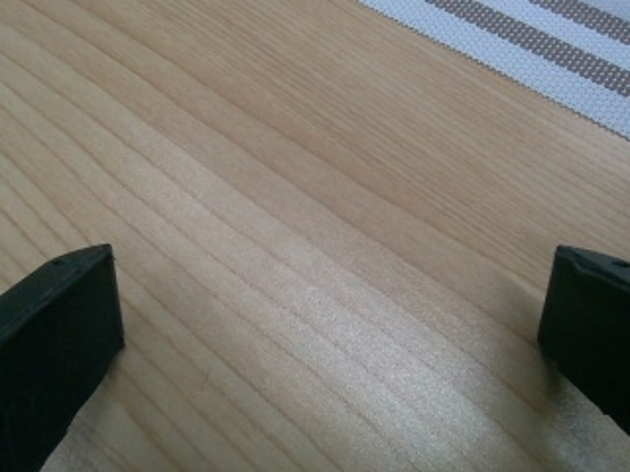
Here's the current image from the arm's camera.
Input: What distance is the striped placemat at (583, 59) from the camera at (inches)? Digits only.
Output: 5.5
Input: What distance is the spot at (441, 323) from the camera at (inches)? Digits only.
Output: 4.0
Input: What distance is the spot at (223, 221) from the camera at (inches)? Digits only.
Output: 4.3
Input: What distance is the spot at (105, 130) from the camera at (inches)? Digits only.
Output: 4.7
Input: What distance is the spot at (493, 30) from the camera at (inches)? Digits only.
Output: 5.7
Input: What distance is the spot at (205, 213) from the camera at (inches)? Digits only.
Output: 4.3
